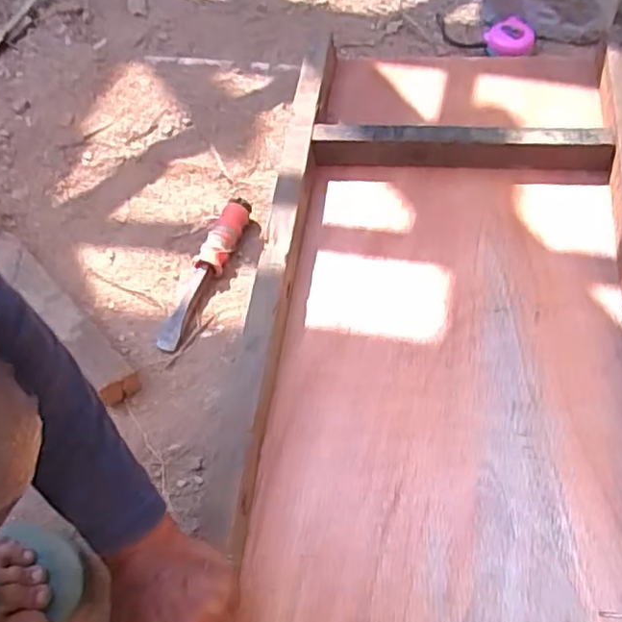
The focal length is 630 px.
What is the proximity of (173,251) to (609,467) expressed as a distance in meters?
0.54

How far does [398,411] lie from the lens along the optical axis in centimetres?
57.9

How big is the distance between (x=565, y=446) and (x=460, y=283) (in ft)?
0.69

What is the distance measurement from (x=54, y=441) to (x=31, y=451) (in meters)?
0.11

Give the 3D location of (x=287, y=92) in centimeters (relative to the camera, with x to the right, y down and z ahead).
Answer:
(-2.6, -30.3, 93.3)

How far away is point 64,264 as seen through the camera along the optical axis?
804mm

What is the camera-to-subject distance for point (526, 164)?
728mm

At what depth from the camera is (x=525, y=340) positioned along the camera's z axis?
609 millimetres

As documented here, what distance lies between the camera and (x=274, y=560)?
526mm

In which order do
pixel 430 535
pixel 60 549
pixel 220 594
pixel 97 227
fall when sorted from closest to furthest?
pixel 220 594
pixel 430 535
pixel 60 549
pixel 97 227

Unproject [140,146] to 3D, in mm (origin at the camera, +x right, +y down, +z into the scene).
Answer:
(-222, -215, 911)

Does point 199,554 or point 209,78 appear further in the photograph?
point 209,78

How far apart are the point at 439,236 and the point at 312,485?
0.32 m

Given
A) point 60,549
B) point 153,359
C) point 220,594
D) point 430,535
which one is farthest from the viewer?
point 153,359

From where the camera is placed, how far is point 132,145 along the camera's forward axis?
0.91m

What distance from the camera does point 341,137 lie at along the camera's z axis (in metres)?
0.77

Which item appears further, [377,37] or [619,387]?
[377,37]

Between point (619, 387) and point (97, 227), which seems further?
point (97, 227)

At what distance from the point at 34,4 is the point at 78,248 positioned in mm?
610

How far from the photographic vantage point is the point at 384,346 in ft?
2.08

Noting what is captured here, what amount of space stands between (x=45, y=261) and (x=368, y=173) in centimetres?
40.4

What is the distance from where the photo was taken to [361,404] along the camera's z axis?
1.946 ft

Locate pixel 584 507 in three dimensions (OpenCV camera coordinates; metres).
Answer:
(0.240, 0.172, 0.507)
